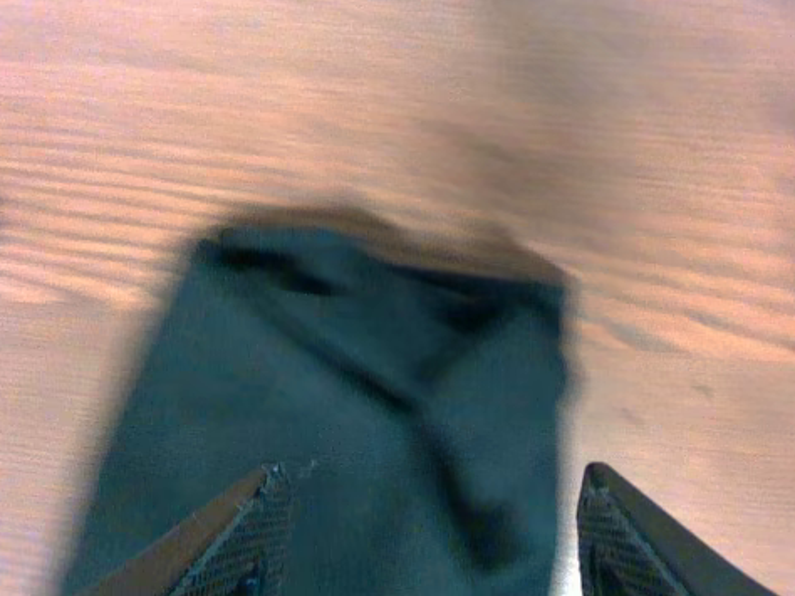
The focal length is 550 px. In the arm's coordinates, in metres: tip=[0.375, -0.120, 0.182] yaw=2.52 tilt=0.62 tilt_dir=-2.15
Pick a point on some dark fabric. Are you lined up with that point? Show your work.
Dark fabric: at (351, 366)
Where the gripper would land if lowered vertically: (433, 425)
Offset right in the image ≈ -0.043 m
Offset up in the image ≈ 0.029 m
Image right, in the arm's axes = (cos(yaw), sin(yaw)) = (cos(2.52), sin(2.52)) = (-0.813, 0.582)
Image up, in the arm's axes = (-sin(yaw), cos(yaw)) = (-0.582, -0.813)
Move = offset right × image right + offset up × image up = -0.043 × (-0.813, 0.582) + 0.029 × (-0.582, -0.813) = (0.018, -0.049) m
New position = tip + move = (0.375, -0.120) + (0.018, -0.049) = (0.393, -0.169) m
Distance to move = √(0.018² + (-0.049)²) = 0.052 m
Lined up (within 0.02 m)? 0.052 ≥ 0.02, so no
